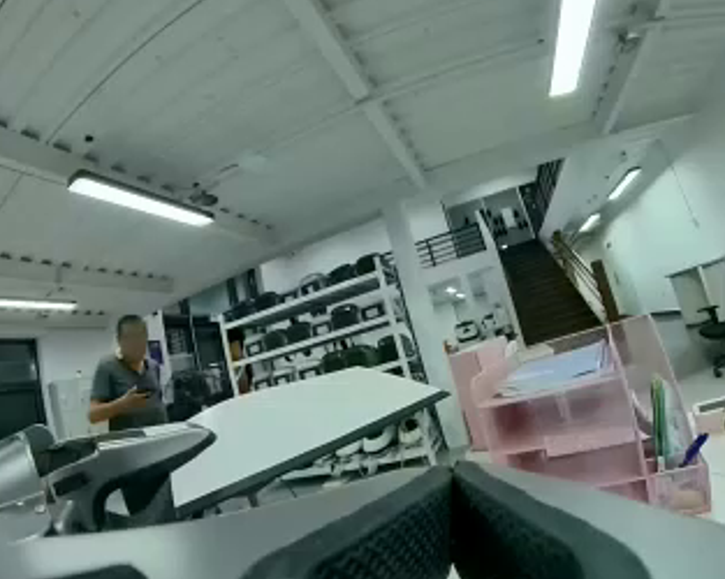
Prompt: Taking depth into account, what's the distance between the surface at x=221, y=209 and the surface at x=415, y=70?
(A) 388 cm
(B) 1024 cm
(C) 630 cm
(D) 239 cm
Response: D

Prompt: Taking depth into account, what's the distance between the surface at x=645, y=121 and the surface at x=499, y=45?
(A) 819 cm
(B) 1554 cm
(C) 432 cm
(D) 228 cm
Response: D

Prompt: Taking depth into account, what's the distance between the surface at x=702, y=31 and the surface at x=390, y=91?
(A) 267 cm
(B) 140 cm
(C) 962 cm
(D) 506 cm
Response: A

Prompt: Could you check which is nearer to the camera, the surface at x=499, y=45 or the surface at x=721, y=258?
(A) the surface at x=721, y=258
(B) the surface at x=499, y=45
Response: B

